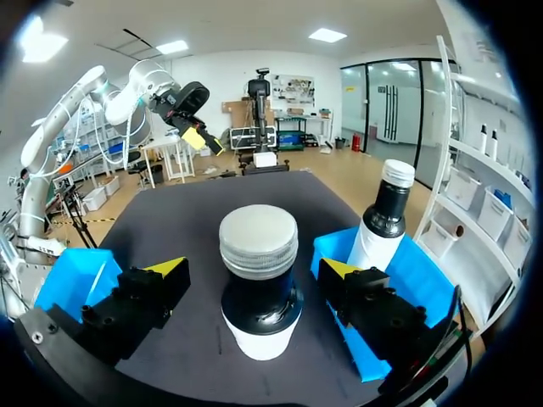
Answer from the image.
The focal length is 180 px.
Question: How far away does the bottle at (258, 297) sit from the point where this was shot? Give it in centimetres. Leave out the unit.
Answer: 8.8

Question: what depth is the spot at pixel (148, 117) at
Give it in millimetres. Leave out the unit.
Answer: 3321

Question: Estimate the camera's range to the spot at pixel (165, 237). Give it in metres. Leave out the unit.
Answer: 0.359

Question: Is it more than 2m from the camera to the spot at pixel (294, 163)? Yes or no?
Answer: Yes

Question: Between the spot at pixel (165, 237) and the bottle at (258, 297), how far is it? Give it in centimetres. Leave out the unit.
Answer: 34.9

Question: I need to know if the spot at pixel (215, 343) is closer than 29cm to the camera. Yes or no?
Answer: Yes

